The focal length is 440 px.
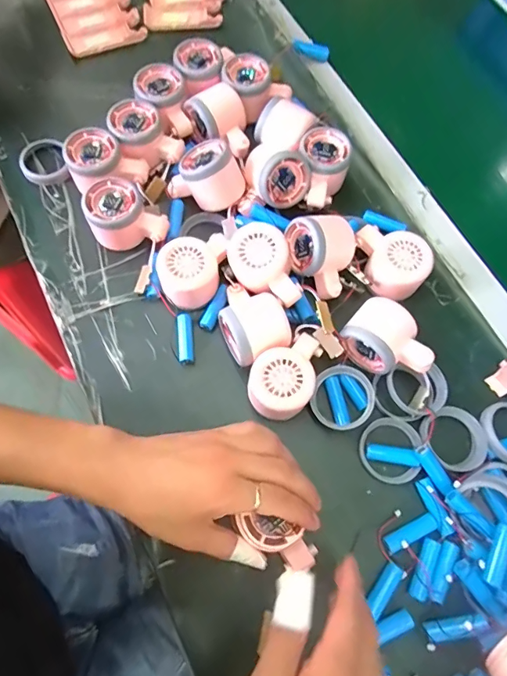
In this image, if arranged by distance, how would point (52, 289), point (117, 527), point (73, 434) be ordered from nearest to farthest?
point (73, 434)
point (52, 289)
point (117, 527)

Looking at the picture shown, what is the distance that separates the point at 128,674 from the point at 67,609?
0.299ft

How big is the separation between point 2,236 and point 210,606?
604 mm

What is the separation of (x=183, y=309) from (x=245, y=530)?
0.712 feet

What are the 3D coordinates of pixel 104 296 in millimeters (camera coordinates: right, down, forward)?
(-157, -44, 459)

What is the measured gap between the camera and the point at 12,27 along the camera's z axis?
1.962 ft

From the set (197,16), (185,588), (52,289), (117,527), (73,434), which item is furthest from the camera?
(197,16)

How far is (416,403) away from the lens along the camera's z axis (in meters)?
0.421

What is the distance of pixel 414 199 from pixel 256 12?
0.335 meters

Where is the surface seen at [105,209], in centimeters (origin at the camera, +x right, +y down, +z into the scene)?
(-14.9, -12.9, 43.6)

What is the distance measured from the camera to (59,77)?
56.3 centimetres

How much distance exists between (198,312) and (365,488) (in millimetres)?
238

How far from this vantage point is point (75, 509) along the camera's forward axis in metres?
0.522

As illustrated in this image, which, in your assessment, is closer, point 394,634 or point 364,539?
point 394,634

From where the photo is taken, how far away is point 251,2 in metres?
0.579

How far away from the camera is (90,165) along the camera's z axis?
45.4 centimetres

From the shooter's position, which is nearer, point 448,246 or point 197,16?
point 448,246

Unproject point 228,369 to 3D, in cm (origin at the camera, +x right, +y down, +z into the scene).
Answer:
(-2.5, 3.2, 43.8)

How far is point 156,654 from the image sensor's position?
438 mm

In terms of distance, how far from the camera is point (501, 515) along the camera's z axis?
37.6 centimetres

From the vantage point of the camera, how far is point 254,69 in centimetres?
50.9

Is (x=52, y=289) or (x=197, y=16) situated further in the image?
(x=197, y=16)

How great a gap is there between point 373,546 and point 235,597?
0.129m
